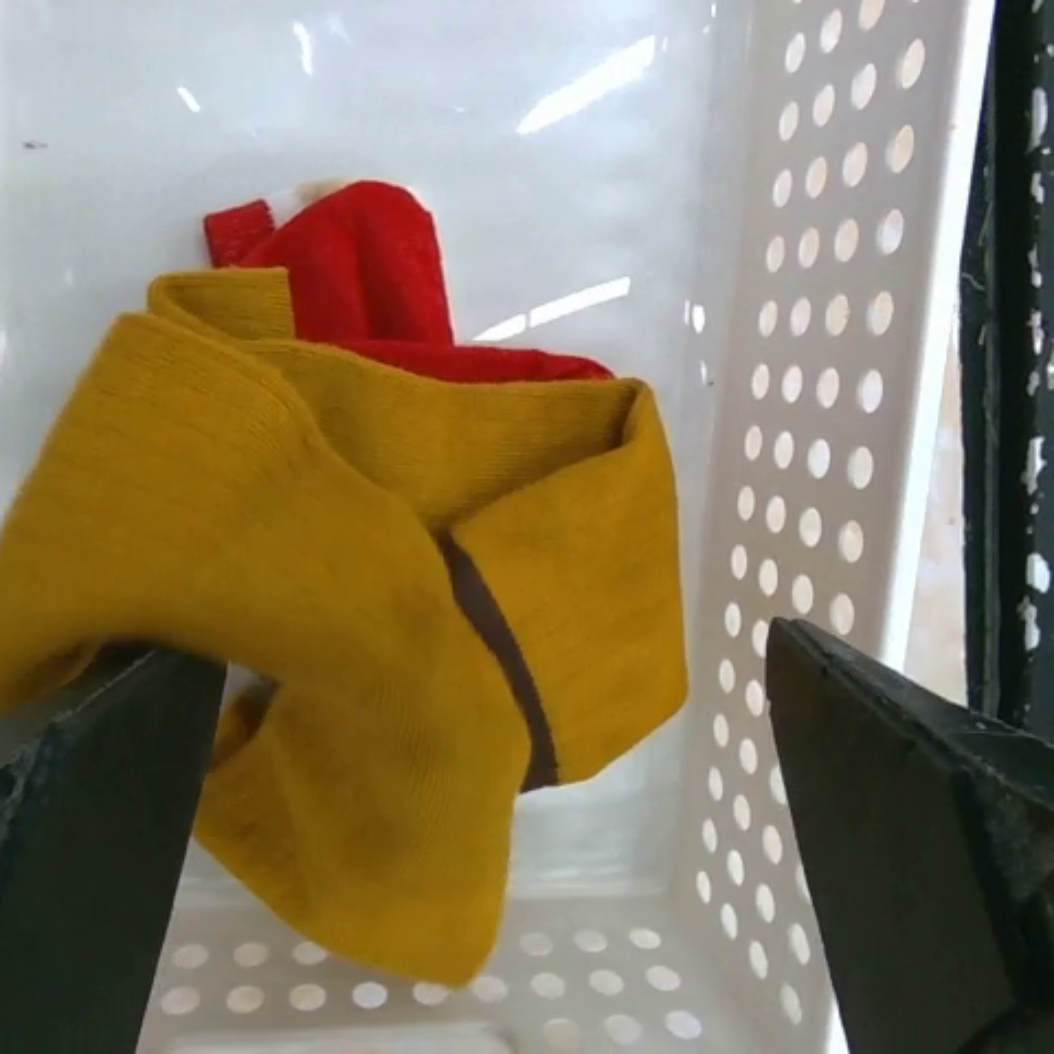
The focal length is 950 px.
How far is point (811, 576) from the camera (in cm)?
20.2
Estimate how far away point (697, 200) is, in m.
0.23
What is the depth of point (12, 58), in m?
0.21
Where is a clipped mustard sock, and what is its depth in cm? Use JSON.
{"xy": [378, 532], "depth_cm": 16.1}
